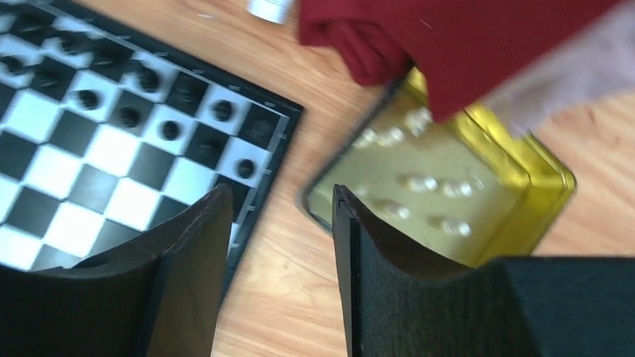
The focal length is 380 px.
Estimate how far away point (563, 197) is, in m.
0.31
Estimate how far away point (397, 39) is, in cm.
24.1
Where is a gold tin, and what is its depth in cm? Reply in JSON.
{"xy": [481, 221], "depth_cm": 34.7}
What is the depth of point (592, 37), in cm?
18.9
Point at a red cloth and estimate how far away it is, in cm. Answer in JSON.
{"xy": [461, 3], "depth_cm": 18.7}
